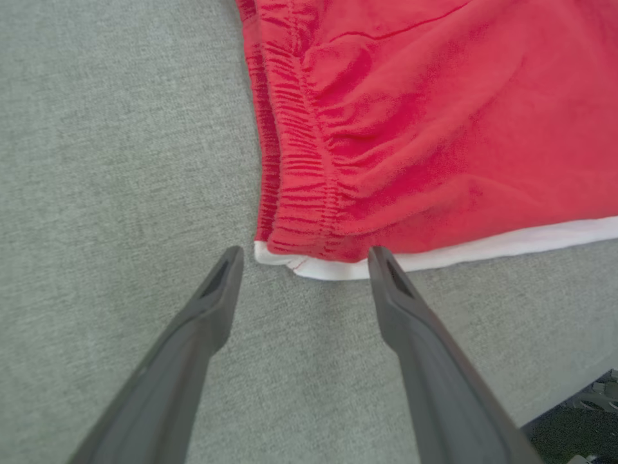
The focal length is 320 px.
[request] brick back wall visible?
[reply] nope
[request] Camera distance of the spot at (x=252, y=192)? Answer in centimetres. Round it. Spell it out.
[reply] thirteen centimetres
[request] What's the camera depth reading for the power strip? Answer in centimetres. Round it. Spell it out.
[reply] no power strip visible
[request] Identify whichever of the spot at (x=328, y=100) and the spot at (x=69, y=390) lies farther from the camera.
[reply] the spot at (x=328, y=100)
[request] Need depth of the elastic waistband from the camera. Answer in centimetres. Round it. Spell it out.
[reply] eleven centimetres
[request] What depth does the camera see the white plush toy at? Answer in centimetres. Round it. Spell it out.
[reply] no white plush toy visible
